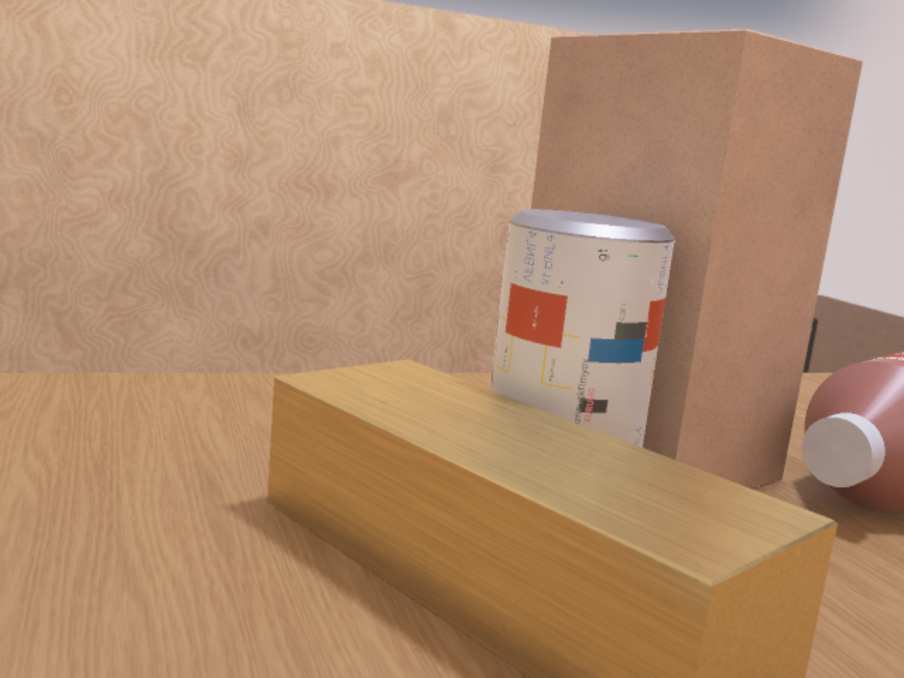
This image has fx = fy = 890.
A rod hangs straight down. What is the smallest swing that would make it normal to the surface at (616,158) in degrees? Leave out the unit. 90
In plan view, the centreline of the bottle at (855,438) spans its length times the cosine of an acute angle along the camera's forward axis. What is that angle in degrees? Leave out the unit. 46
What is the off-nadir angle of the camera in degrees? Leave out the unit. 77
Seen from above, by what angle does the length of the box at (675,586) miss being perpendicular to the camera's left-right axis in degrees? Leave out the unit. 44
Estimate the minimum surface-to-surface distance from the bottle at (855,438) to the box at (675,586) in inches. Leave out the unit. 5
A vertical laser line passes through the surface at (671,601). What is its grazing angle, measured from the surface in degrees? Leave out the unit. 0
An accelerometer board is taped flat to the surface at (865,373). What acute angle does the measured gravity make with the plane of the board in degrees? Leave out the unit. 50
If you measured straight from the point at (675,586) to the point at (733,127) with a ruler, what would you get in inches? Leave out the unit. 8
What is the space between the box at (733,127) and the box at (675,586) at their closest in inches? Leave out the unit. 3
